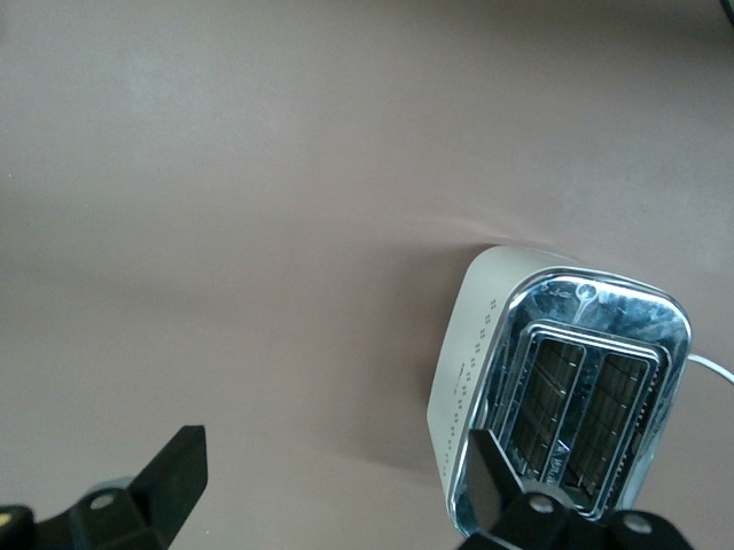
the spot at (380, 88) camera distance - 47 cm.
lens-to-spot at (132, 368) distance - 53 cm.
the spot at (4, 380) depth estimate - 54 cm.
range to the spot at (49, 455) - 56 cm.
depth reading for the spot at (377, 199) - 50 cm.
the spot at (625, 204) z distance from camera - 50 cm.
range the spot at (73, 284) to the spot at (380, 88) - 42 cm.
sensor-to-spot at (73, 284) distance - 51 cm.
